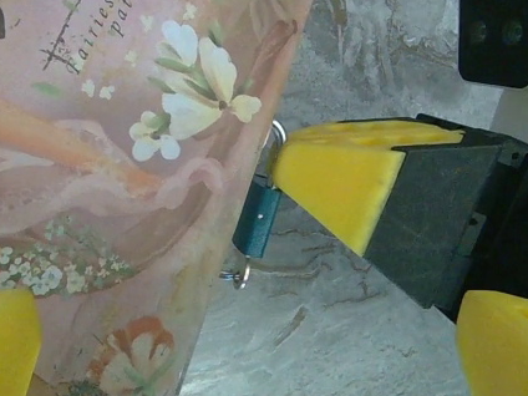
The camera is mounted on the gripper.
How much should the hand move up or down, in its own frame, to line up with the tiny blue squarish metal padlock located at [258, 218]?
0.028 m down
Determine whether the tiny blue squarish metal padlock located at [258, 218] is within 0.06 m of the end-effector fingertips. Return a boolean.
false
